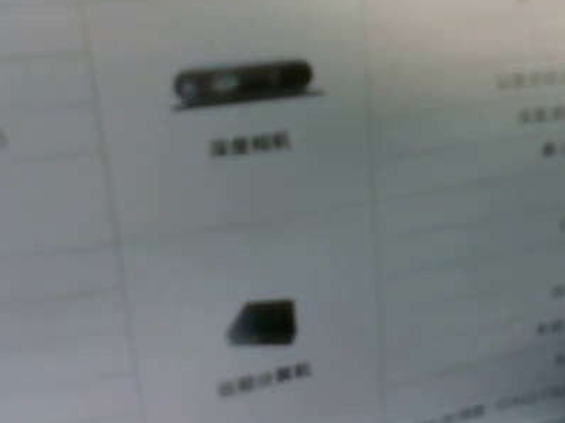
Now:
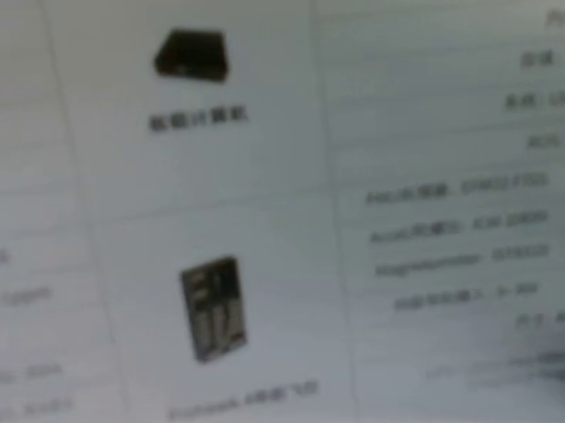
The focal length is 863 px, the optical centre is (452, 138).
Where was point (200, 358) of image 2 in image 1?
out of view
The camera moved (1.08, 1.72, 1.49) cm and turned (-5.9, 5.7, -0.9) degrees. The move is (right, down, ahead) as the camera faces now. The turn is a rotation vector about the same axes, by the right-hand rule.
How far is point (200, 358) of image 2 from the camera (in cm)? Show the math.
Same point in image 1: out of view, so can't triangulate
Depth ~ 12.3 cm
